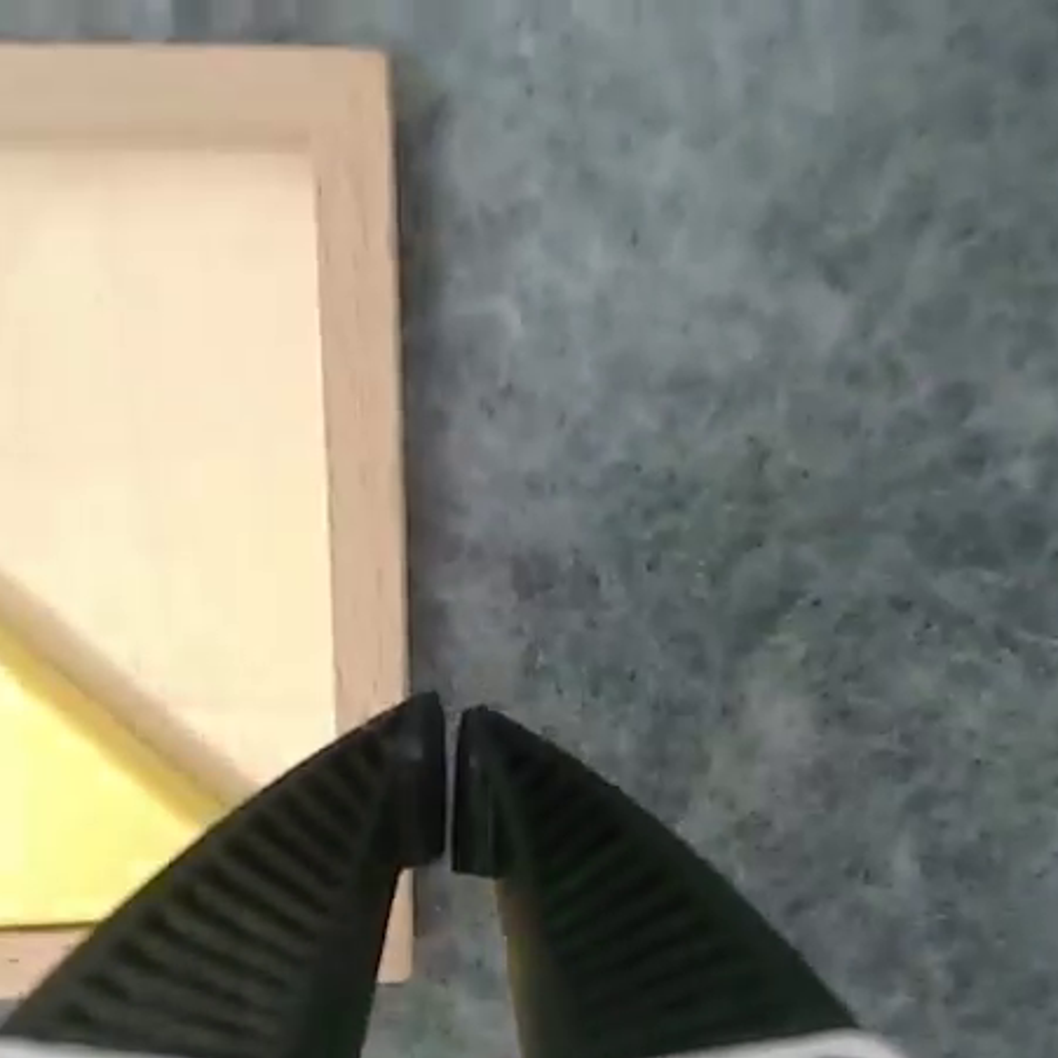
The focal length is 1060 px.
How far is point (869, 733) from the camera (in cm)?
15.3
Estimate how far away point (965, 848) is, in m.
0.156
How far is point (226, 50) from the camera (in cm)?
13.5
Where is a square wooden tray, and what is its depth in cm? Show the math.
Pixel: (76, 289)
Opposite edges: (80, 48), (80, 679)
Apparent size = 679 - 48 = 631 px
Physical size ≈ 8.1 cm
Distance = focal length · physical size / apparent size = 1060 · 8.1 / 631 = 13.6 cm
